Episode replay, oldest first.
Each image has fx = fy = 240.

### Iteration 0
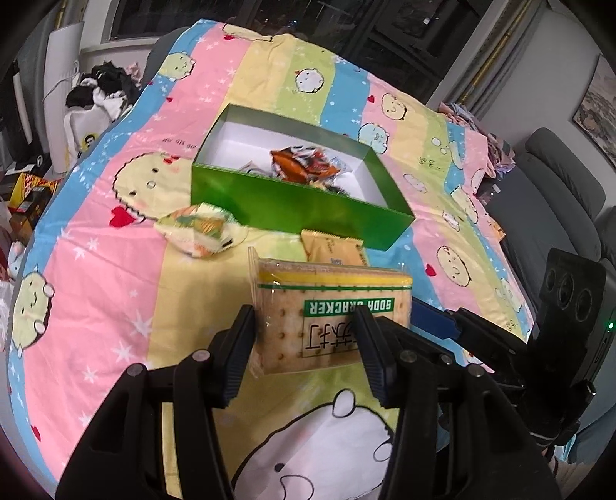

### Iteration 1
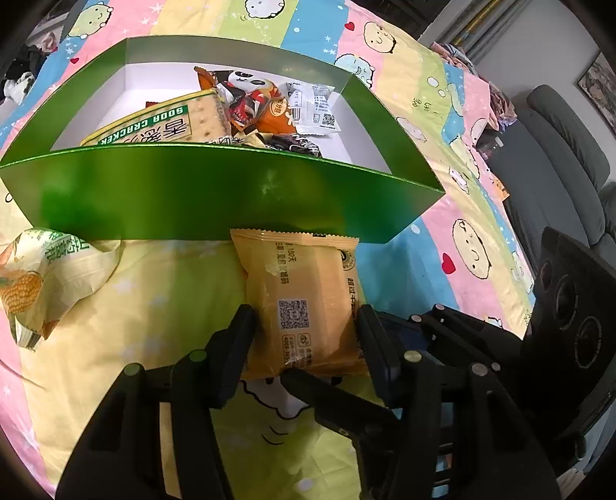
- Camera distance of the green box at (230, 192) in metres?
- About 0.099 meters
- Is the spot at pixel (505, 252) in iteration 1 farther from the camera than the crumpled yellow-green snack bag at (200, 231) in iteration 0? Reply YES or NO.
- YES
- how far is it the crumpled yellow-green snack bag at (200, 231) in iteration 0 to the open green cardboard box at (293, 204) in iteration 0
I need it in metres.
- About 0.101 meters
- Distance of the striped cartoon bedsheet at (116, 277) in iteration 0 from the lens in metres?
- About 0.156 meters
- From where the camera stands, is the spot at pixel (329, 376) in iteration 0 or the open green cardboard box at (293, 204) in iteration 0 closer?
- The spot at pixel (329, 376) in iteration 0
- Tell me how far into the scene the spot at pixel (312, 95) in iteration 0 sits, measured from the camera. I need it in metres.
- About 0.501 meters
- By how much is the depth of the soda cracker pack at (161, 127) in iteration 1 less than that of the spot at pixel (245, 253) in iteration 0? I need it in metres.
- 0.142 meters
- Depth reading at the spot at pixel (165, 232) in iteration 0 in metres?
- About 0.180 meters
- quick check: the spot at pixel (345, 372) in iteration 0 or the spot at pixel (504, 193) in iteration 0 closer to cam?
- The spot at pixel (345, 372) in iteration 0
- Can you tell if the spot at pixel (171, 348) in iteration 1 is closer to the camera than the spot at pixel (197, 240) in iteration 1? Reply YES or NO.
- YES
